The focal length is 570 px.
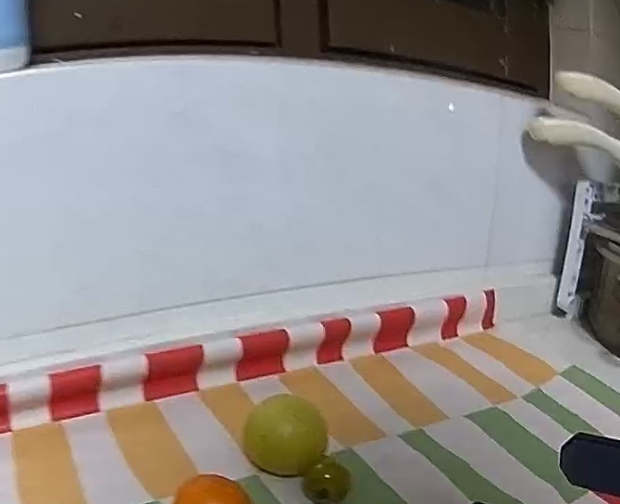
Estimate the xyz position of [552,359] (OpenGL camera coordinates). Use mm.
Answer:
(240, -86, -514)

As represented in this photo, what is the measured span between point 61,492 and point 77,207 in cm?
19.0

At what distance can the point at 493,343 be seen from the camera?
55.1 cm

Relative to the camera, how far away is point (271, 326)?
0.451m

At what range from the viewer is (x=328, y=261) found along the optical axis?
1.604 ft

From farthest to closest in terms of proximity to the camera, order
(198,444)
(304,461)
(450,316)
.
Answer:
1. (450,316)
2. (198,444)
3. (304,461)

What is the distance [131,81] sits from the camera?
1.195ft

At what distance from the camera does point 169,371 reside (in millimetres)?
402

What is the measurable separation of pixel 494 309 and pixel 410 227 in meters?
0.146

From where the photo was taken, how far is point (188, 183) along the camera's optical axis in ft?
1.327

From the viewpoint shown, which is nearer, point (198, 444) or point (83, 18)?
point (198, 444)

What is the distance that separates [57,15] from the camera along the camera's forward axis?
38.6cm

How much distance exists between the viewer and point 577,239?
24.61 inches

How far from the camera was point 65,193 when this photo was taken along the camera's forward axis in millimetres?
357

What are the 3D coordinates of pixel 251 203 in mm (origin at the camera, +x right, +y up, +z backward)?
(-43, 37, -437)

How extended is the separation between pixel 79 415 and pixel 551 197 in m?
0.568

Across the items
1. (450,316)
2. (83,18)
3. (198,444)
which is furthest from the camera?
(450,316)

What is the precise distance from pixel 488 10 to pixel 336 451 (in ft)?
1.757

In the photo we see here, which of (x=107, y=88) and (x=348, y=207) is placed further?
(x=348, y=207)

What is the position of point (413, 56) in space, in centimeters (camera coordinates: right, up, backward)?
(11.5, 20.6, -56.7)

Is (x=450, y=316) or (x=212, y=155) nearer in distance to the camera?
(x=212, y=155)

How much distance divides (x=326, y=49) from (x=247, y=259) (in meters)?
0.223

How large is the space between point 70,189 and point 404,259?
30.8 cm
